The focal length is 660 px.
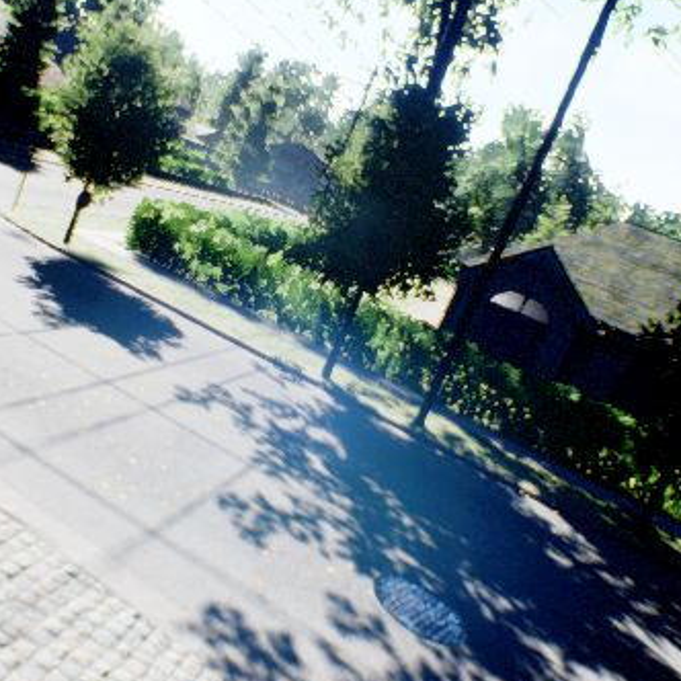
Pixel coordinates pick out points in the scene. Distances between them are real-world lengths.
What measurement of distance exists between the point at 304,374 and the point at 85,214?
12.1 m

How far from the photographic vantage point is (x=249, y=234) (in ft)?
89.0

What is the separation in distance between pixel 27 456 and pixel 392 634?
4481 millimetres

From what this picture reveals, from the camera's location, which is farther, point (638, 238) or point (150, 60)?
point (638, 238)

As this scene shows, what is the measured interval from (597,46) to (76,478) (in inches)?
519

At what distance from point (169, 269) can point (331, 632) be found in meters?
14.3

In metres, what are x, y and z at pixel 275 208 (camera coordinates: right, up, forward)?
(-7.81, 15.77, 75.56)

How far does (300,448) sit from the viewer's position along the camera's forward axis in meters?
11.2

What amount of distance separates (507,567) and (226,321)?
9.00 m

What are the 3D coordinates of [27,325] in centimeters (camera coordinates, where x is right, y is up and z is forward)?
(-545, 28, 1093)

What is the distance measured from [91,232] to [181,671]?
16745 millimetres

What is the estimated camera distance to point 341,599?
25.1ft

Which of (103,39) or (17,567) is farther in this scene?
(103,39)

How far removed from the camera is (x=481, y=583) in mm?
9521

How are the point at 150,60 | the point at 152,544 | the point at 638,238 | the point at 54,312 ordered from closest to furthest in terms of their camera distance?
the point at 152,544, the point at 54,312, the point at 150,60, the point at 638,238

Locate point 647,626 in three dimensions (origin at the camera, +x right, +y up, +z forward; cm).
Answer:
(440, -410, 1066)

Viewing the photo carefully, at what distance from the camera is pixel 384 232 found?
14.1 metres

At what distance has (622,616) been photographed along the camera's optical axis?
34.8 feet

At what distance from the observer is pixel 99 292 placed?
1460 cm

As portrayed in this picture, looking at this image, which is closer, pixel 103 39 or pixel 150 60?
pixel 103 39

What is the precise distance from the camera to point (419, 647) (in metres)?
7.51

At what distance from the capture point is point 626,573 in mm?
12405

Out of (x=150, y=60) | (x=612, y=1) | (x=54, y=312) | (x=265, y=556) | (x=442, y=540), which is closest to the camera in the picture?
(x=265, y=556)
